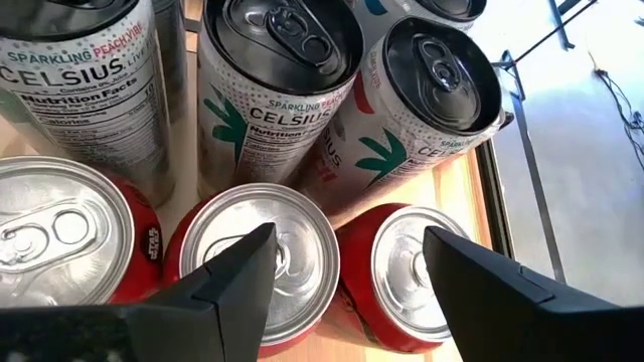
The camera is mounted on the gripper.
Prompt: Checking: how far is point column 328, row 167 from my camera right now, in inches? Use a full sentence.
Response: In this image, the depth of point column 328, row 167 is roughly 6.7 inches.

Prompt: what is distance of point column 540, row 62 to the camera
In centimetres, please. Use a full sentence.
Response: The distance between the lens and point column 540, row 62 is 239.0 centimetres.

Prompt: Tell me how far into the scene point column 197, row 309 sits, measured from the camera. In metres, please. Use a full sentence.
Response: The range from the camera to point column 197, row 309 is 0.056 metres.

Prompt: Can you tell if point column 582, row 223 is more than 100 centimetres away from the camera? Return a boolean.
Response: True

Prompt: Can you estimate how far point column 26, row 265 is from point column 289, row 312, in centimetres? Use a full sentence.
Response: The segment joining point column 289, row 312 and point column 26, row 265 has a length of 7.6 centimetres.

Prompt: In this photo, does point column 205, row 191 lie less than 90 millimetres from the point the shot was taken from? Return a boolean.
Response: False

